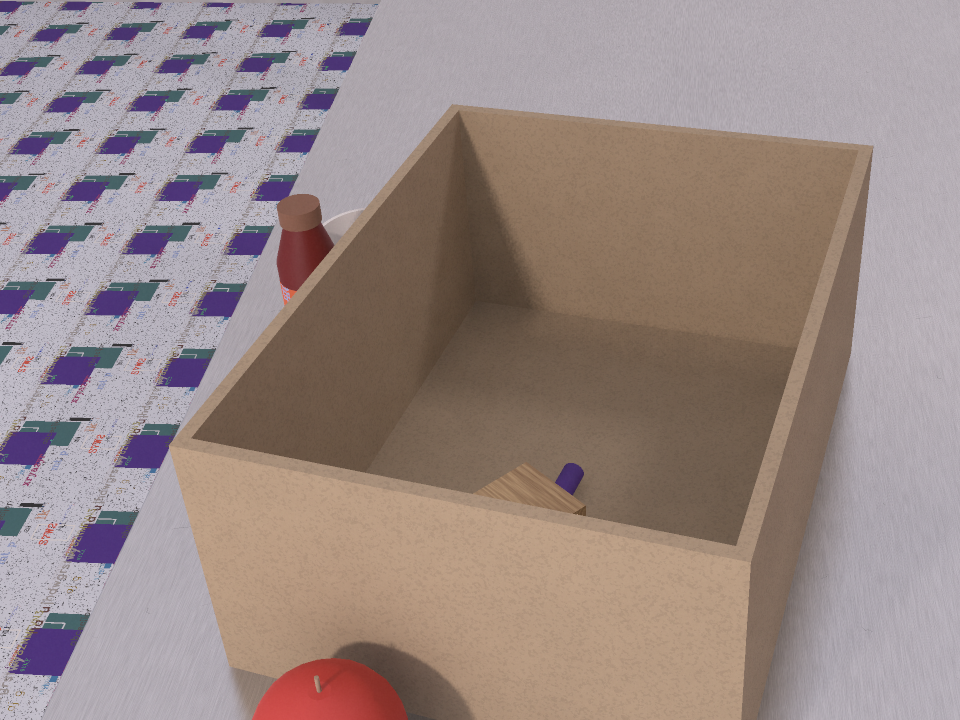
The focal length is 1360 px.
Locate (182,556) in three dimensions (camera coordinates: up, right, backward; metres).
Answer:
(-0.127, -0.192, -0.878)

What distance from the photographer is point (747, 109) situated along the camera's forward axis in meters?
1.322

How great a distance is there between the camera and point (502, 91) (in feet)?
4.576

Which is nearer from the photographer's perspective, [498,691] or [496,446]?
[498,691]

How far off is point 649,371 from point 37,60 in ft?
8.382

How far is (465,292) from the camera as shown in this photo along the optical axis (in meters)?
1.058

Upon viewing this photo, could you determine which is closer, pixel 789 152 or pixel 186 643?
pixel 186 643

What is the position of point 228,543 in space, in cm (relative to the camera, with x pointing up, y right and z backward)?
(-9.9, -13.5, -73.0)

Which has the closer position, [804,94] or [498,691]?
[498,691]

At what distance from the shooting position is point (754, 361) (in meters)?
0.993

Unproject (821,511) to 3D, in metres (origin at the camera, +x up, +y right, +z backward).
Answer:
(-0.097, 0.218, -0.867)

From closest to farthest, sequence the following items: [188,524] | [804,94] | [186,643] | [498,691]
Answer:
[498,691] → [186,643] → [188,524] → [804,94]

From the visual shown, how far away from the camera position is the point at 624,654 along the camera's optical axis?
2.193 feet

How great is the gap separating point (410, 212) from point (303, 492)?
0.302m

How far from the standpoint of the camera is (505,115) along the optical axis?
97.4 centimetres

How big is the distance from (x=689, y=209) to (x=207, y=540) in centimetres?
42.7

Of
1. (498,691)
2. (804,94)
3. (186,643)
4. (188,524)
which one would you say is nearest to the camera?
(498,691)

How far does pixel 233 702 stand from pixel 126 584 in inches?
5.08

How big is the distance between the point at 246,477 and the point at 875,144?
779mm

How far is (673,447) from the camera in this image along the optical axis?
0.923 meters

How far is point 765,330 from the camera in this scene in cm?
100.3

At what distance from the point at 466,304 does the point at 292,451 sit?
11.26 inches

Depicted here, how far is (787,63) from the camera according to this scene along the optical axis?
1398 millimetres
